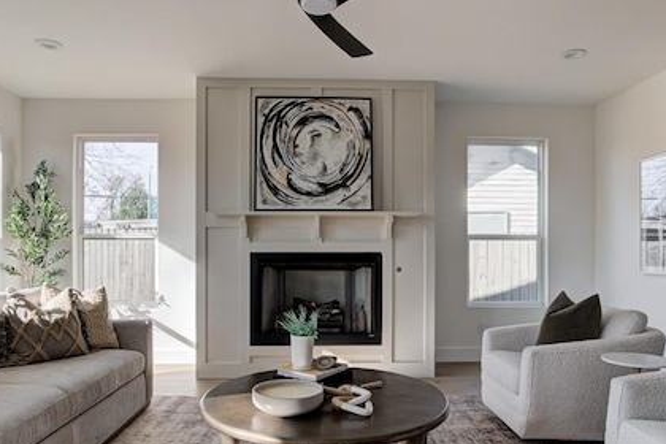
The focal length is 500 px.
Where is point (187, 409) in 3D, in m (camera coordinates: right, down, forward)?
(-1.01, 1.30, 3.39)

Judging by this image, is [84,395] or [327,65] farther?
[327,65]

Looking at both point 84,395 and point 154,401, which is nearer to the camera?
point 84,395

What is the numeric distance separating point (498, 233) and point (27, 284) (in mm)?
4720

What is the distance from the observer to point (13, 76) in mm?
4460

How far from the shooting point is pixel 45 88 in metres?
4.77

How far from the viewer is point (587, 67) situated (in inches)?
167

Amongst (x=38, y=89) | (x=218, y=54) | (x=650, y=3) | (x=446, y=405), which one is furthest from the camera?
(x=38, y=89)

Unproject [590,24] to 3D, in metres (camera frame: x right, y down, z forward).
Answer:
(1.69, -1.28, 3.46)

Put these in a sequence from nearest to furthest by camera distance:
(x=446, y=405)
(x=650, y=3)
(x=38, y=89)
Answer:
(x=446, y=405) < (x=650, y=3) < (x=38, y=89)

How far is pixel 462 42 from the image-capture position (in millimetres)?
3727

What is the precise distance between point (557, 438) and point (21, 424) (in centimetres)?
262

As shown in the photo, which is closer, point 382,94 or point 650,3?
point 650,3

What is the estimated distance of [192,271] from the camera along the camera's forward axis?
5.01 meters

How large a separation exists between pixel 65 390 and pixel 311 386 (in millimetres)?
1198

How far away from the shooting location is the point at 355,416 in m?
1.99

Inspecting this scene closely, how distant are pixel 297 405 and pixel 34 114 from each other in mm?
4588

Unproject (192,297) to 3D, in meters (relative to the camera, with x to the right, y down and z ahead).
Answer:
(-1.41, 0.76, 4.98)

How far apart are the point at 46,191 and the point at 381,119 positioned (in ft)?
10.6

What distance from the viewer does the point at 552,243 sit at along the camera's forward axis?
205 inches

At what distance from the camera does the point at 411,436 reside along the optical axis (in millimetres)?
1854

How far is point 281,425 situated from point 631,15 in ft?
10.7

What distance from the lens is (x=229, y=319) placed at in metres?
4.36
